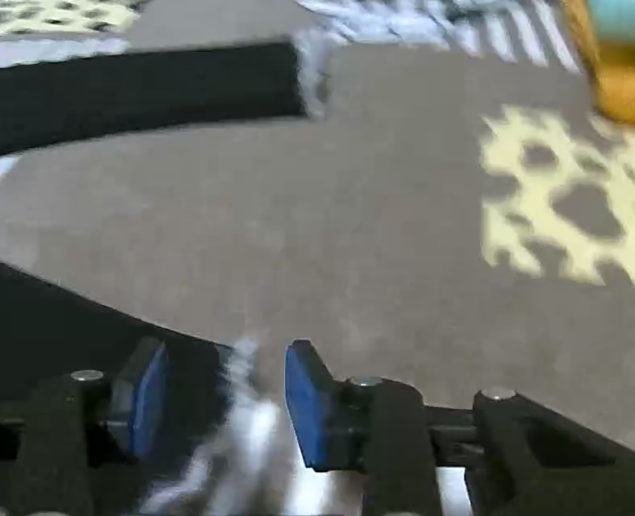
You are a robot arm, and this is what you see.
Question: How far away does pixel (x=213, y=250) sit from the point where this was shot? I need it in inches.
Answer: approx. 10 inches

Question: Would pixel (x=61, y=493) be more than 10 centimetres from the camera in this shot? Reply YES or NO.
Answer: NO

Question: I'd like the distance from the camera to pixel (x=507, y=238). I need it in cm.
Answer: approx. 25 centimetres

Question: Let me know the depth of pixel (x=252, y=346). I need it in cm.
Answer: approx. 22 centimetres

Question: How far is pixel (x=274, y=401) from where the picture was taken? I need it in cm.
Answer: approx. 20 centimetres

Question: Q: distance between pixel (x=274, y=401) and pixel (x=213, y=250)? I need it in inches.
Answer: approx. 3 inches

